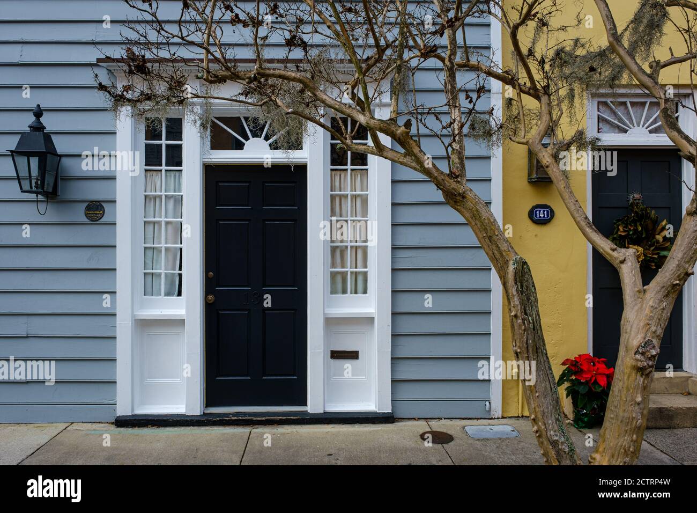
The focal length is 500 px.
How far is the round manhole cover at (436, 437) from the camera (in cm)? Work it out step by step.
Endpoints: (419, 436), (453, 438)
Physical size ≈ 32.3 cm
Apparent size = √((453 - 419)² + (438 - 436)²) = 34 px
Distance from the camera = focal length · physical size / apparent size = 500 · 32.3 / 34 = 475.0 cm
